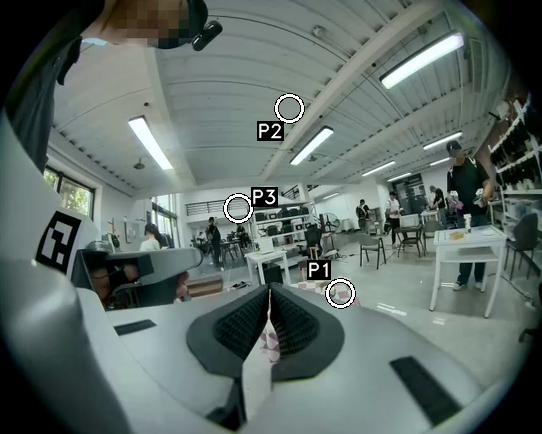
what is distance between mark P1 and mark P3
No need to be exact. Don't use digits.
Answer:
five hundred seventy-six centimetres
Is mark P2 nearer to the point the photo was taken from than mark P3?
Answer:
yes
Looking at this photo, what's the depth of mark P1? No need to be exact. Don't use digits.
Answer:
seventy centimetres
